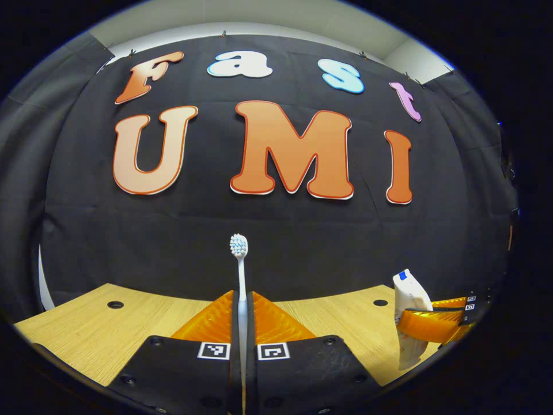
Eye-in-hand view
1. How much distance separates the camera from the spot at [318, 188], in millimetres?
549 mm
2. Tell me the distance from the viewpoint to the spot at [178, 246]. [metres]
0.478 m
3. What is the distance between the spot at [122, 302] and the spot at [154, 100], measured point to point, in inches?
31.7 in
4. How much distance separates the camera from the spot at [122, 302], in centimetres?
36.2 cm
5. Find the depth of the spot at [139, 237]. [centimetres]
44.6 cm
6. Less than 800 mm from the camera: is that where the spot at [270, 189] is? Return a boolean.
True
